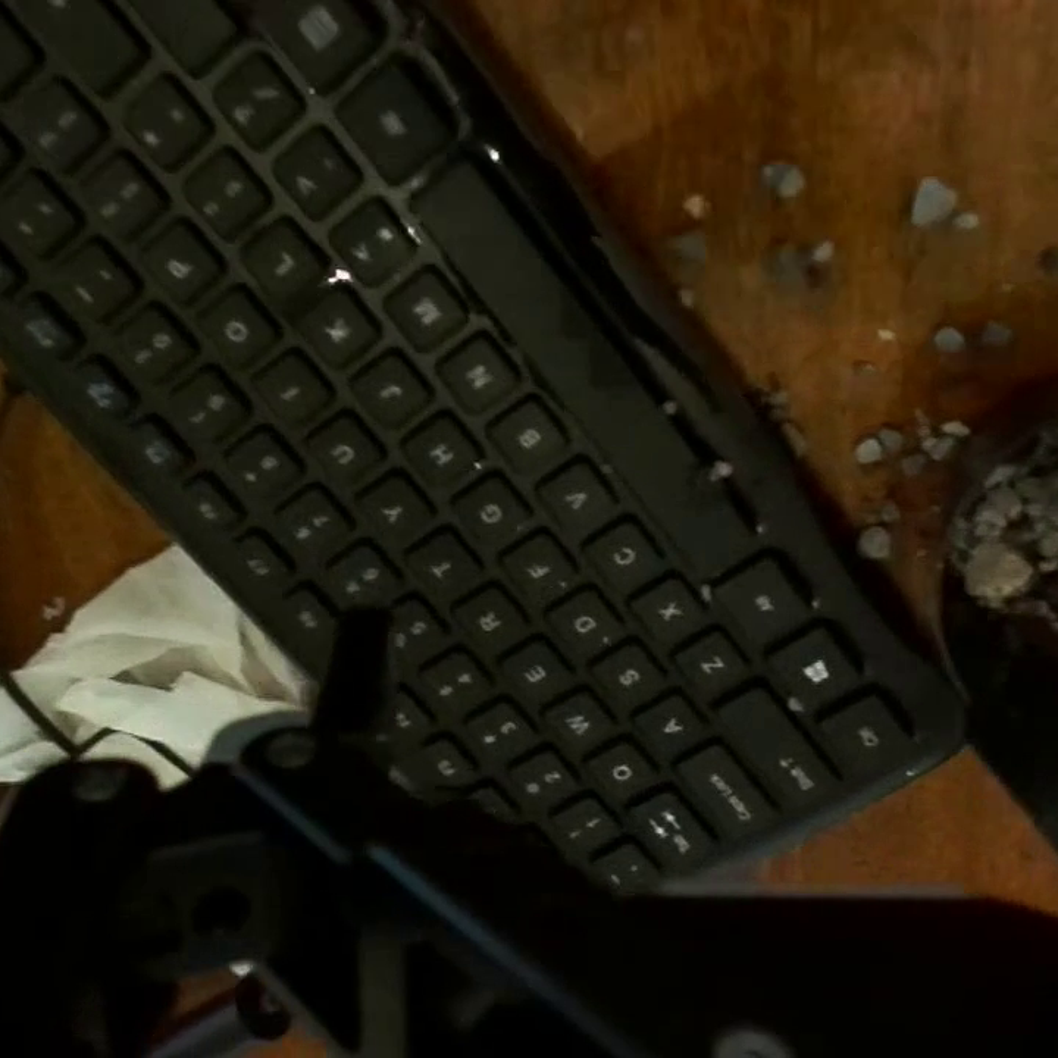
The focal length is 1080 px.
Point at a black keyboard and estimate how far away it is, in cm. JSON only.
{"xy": [231, 203], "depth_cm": 23.9}
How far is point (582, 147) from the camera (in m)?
0.239
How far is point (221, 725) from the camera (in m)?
0.308
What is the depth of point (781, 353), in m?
0.253
